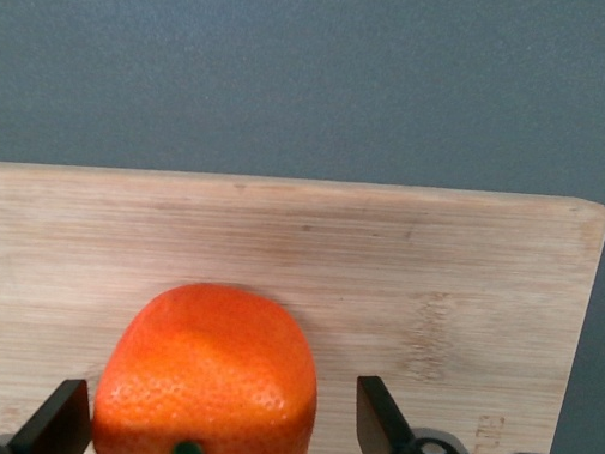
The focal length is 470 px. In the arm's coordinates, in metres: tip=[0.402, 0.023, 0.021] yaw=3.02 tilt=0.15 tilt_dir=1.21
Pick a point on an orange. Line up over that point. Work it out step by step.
Orange: at (207, 395)
Where the gripper would land: (224, 408)
Offset right in the image: about 0.001 m
Offset up in the image: about 0.028 m
Image right, in the arm's axes = (cos(yaw), sin(yaw)) = (cos(3.02), sin(3.02)) = (-0.993, 0.121)
Image up, in the arm's axes = (-sin(yaw), cos(yaw)) = (-0.121, -0.993)
Move = offset right * image right + offset up * image up = 0.001 * (-0.993, 0.121) + 0.028 * (-0.121, -0.993) = (-0.004, -0.028) m
Goal = tip + move = (0.402, 0.023) + (-0.004, -0.028) = (0.398, -0.005) m
Distance to move = sqrt((-0.004)^2 + (-0.028)^2) = 0.028 m
Lined up to begin with (within 0.02 m)? 0.028 >= 0.02, so no
